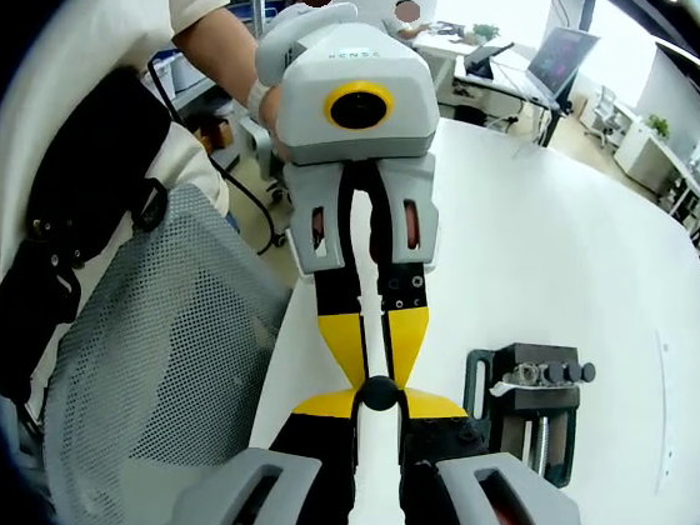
Between the point at 224,120 and the point at 369,286, the object deeper in the scene is the point at 224,120.
In camera coordinates, the point at 539,341 has a depth of 22.5 cm.
As the crow flies, the point at 264,168 to the point at 561,370 is 102.8 cm.
The camera sees the point at 175,416 at a depth of 16.7 cm.
The z-distance from the camera to the point at 344,408 is 8.4 cm.
The point at 561,370 sits 15.1 cm from the camera.
Looking through the camera, the point at 264,168 is about 92.9 cm away.
